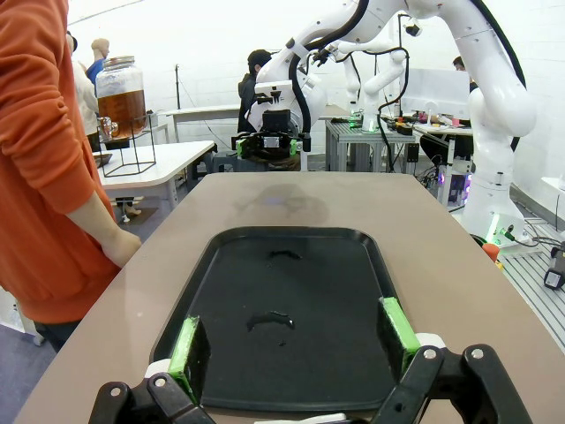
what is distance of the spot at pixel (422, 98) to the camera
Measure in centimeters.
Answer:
224 cm
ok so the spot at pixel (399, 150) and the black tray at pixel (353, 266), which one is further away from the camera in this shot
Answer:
the spot at pixel (399, 150)
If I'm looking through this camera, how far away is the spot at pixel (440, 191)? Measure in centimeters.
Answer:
254 cm
